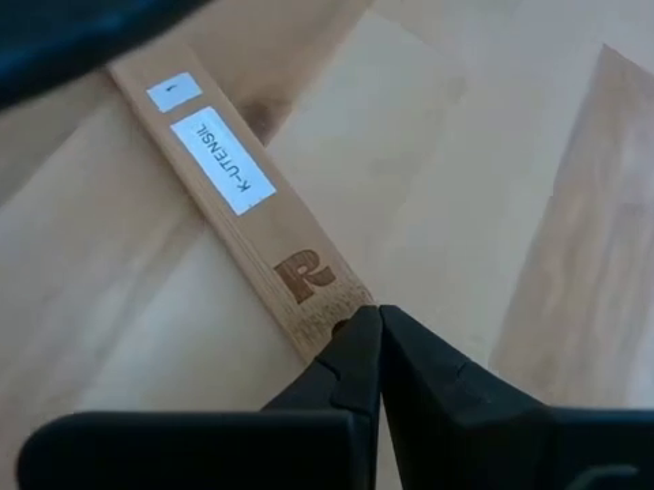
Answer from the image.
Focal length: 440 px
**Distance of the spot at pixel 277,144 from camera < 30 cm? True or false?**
true

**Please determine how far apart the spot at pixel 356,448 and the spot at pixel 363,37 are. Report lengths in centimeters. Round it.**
14 cm

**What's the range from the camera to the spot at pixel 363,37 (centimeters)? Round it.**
15 cm

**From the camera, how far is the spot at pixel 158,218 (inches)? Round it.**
4 in

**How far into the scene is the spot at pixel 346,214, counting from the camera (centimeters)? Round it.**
13 cm

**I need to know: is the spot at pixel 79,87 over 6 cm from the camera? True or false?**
true

